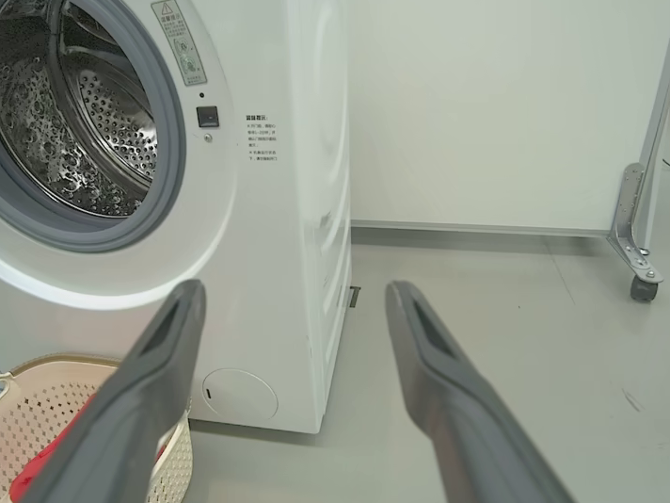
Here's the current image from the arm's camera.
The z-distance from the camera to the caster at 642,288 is 102.5 cm.
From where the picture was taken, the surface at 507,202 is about 117.2 cm away.
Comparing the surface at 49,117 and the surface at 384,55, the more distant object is the surface at 384,55.
